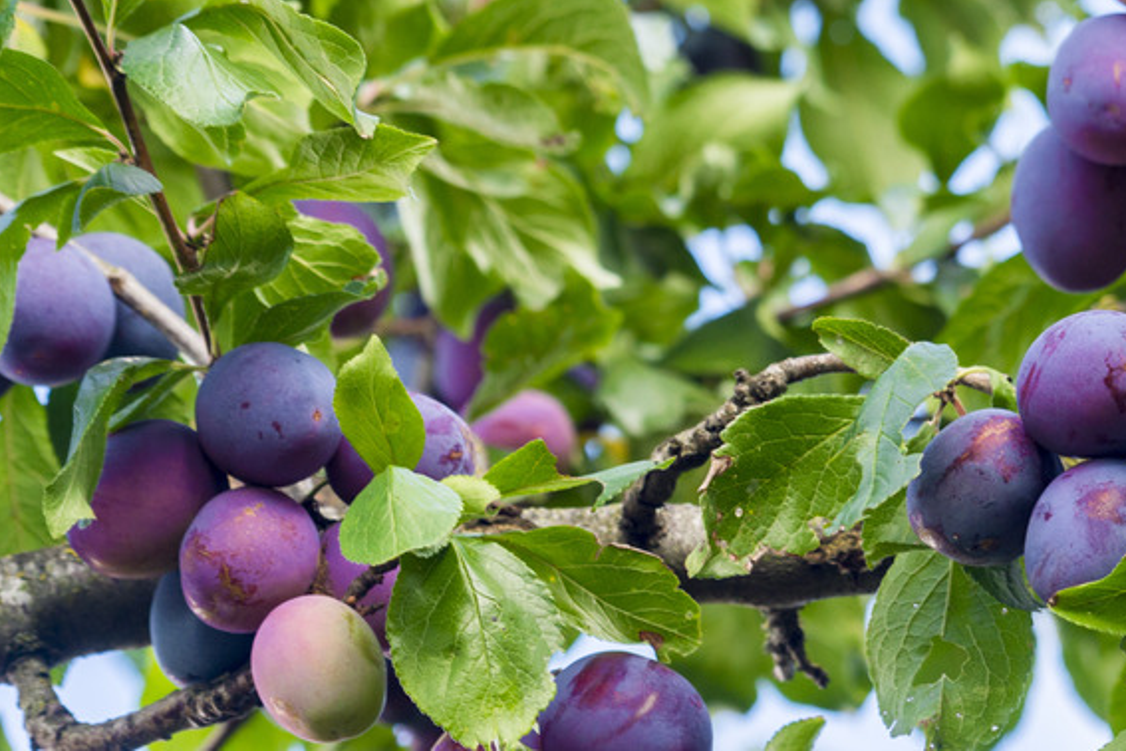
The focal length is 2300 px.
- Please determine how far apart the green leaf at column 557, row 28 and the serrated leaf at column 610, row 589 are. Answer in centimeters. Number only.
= 32.8
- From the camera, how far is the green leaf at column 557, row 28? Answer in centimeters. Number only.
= 83.5
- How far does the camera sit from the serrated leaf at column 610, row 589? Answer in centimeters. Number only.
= 55.7
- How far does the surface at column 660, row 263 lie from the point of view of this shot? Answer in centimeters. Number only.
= 104.7
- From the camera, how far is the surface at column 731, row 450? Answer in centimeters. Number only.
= 54.5
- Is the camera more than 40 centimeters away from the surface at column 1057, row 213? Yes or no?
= Yes.
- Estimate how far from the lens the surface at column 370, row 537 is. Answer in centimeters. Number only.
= 51.5
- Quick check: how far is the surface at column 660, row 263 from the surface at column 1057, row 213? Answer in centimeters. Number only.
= 40.2
